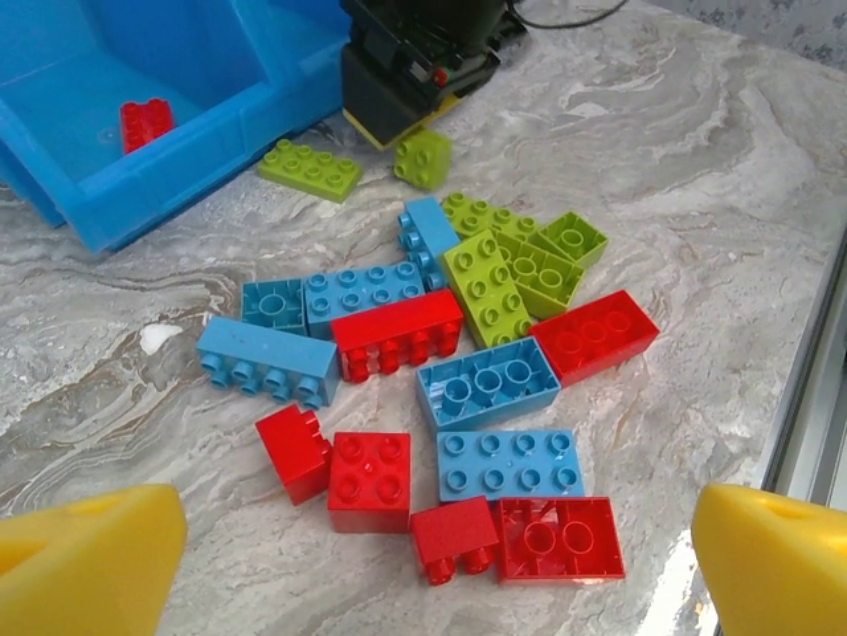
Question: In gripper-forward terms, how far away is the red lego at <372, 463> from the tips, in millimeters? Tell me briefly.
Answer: About 95 mm.

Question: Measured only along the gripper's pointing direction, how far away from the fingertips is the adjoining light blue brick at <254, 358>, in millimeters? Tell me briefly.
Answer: Approx. 138 mm.

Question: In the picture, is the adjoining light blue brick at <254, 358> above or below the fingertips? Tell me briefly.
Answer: The adjoining light blue brick at <254, 358> appears above the fingertips in the picture.

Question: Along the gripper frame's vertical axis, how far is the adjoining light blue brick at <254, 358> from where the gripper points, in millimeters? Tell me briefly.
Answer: The gripper should go 48 mm down.

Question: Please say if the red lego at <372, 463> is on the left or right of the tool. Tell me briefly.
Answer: I'd say left.

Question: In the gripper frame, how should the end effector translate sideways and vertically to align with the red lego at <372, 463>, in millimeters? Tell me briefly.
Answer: You'd move 26 mm left and 71 mm down.

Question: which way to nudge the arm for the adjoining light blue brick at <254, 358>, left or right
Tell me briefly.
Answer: Confirmed: left.

